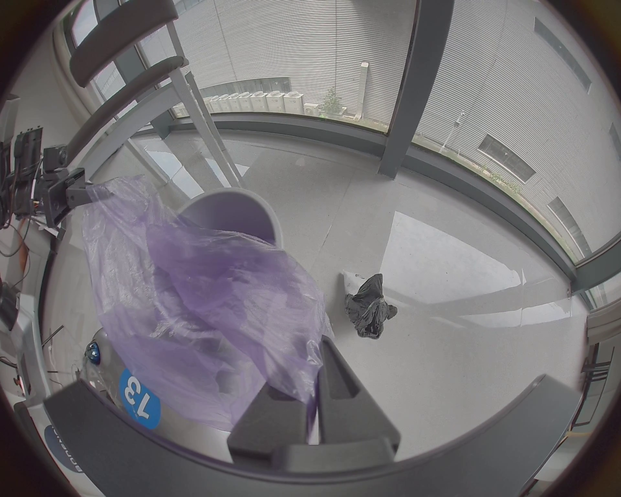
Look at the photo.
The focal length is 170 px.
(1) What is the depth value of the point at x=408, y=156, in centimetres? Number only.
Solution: 49.1
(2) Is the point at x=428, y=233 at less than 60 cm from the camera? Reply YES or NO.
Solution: YES.
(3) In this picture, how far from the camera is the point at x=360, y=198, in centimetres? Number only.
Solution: 50.0
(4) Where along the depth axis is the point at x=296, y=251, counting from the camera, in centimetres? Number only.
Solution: 45.0
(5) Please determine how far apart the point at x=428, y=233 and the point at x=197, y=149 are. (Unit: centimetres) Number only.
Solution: 108.5
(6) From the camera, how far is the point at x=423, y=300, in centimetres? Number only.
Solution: 37.3
